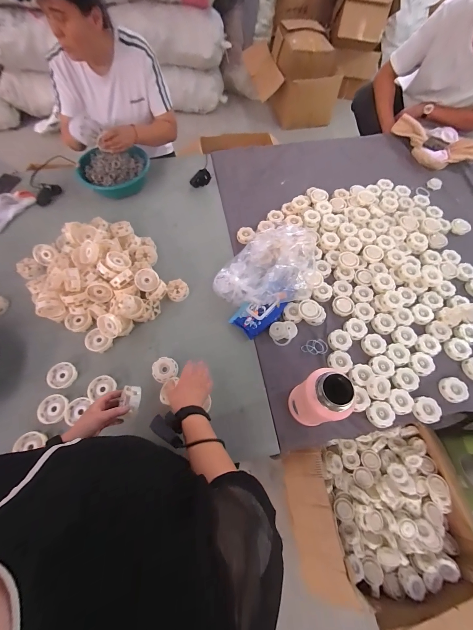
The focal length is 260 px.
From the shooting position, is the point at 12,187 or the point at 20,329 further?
the point at 12,187

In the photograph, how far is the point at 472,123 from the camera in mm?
1197

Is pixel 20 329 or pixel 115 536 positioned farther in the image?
pixel 20 329

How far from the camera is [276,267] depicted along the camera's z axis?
0.73m

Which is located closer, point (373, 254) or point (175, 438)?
point (175, 438)

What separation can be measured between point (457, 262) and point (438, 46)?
3.314 feet

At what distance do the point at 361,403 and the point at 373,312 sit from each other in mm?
278

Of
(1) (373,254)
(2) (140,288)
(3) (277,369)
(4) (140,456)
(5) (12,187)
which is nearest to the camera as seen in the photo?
(4) (140,456)

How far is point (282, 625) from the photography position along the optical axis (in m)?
1.05

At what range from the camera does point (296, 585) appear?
884 mm

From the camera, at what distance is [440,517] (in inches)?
33.17

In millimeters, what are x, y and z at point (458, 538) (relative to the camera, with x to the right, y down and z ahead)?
(763, 767, 879)

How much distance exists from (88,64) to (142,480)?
4.199 ft

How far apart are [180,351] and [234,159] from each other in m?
0.92

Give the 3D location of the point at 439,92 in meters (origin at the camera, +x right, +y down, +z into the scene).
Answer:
(0.960, -1.054, 1.210)

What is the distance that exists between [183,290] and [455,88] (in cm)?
153.6

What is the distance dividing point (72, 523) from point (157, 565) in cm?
12.2

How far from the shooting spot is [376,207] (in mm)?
959

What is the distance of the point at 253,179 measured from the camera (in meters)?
1.12

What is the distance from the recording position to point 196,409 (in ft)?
1.67

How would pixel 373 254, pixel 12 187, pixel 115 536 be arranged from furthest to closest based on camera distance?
1. pixel 12 187
2. pixel 373 254
3. pixel 115 536

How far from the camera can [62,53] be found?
0.87 m

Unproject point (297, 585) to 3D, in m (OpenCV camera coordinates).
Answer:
(0.212, 0.936, 0.884)
